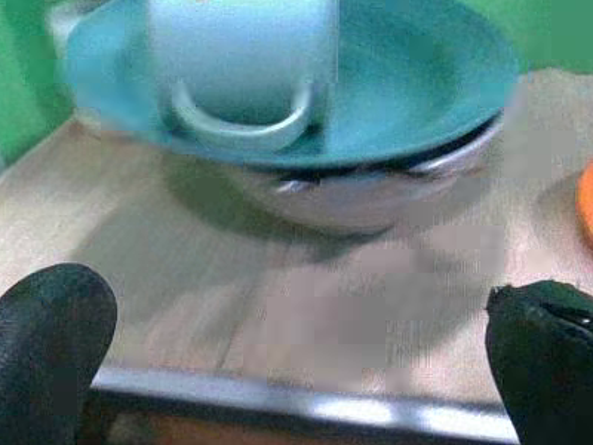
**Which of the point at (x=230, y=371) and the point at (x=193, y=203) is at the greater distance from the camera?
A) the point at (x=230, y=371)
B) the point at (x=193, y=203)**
B

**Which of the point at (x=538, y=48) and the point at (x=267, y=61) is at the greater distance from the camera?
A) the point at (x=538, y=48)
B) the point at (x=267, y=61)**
A

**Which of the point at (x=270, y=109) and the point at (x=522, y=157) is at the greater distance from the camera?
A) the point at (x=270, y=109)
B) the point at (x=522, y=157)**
B

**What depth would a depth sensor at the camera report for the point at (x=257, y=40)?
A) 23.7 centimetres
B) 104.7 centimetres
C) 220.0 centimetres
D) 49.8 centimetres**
A

